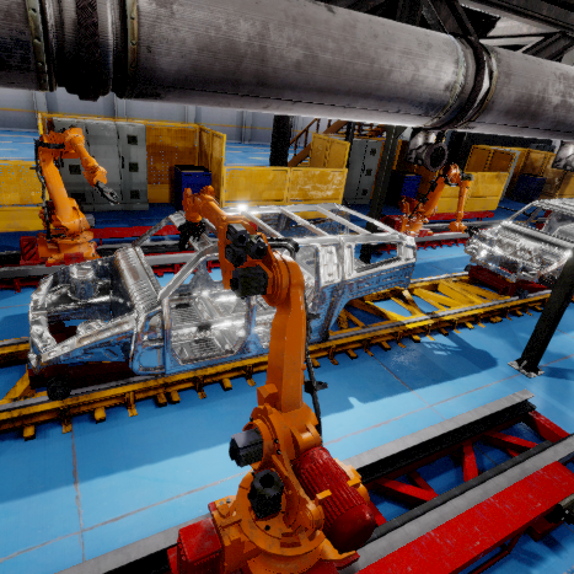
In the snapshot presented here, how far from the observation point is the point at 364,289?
5108 millimetres

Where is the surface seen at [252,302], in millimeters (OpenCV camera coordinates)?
(-389, 175, 4311)

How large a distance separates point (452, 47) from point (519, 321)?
6703 millimetres

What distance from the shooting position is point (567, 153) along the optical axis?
11.5 m

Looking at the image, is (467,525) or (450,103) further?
(467,525)

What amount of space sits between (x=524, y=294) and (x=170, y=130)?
960cm

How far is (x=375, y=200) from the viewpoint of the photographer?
8.34 meters

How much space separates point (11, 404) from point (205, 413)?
76.4 inches

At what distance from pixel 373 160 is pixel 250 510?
43.3 feet

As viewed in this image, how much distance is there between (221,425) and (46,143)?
15.1 ft

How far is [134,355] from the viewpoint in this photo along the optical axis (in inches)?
153

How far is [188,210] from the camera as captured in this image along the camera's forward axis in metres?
3.62

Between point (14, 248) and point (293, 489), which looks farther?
point (14, 248)

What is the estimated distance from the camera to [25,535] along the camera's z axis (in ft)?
9.88

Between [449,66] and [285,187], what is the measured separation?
9.30 metres

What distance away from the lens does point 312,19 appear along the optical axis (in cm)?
171

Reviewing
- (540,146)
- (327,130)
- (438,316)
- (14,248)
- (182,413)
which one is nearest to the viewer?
(182,413)

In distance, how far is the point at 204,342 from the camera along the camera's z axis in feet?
16.6

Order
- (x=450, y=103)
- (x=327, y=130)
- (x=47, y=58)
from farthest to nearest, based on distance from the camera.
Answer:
1. (x=327, y=130)
2. (x=450, y=103)
3. (x=47, y=58)

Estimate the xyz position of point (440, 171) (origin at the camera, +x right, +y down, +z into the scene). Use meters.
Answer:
(3.54, -2.68, 9.30)

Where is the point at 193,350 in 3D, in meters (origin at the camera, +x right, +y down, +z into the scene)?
(-1.18, 0.80, 4.87)

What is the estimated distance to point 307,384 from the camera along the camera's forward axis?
9.94 ft

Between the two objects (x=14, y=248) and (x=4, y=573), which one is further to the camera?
(x=14, y=248)
